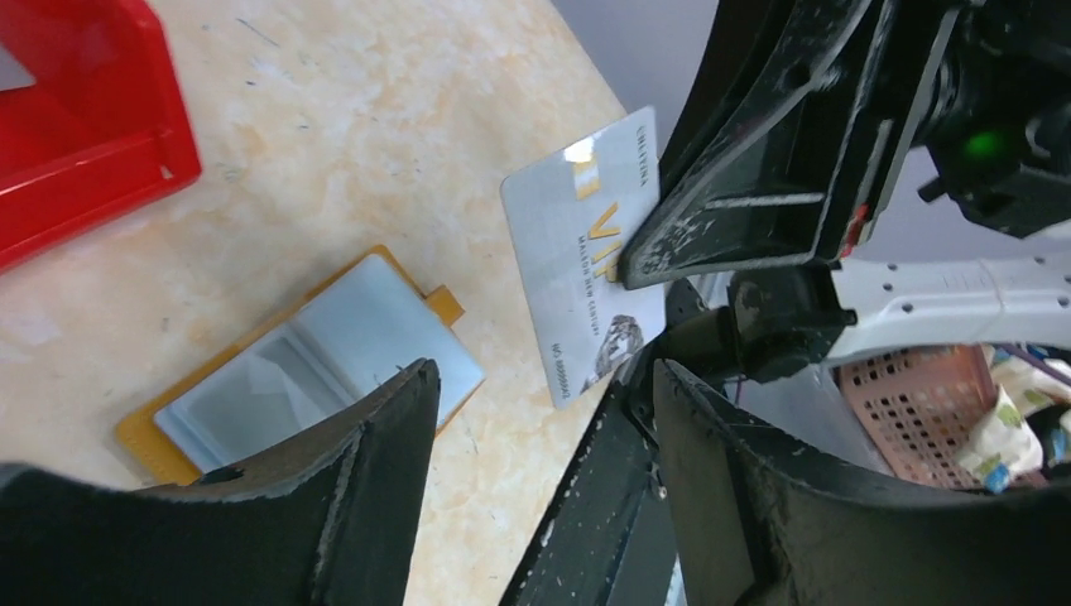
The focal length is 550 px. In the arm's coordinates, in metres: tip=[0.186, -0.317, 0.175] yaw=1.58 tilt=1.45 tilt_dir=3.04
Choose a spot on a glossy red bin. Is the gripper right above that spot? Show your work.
Glossy red bin: at (99, 152)
Going straight down, the gripper lands at: (317, 478)
Error right in the image ≈ -0.121 m
Error up in the image ≈ 0.090 m
Image right, in the arm's axes = (cos(yaw), sin(yaw)) = (cos(1.58), sin(1.58)) = (-0.009, 1.000)
Image up, in the arm's axes = (-sin(yaw), cos(yaw)) = (-1.000, -0.009)
Move = error right · image right + error up · image up = -0.121 · (-0.009, 1.000) + 0.090 · (-1.000, -0.009) = (-0.089, -0.122) m
Target = tip + move = (0.186, -0.317) + (-0.089, -0.122) = (0.097, -0.439) m
Length of the move = √((-0.089)² + (-0.122)²) = 0.151 m
Lined up (within 0.02 m)? 0.151 ≥ 0.02, so no
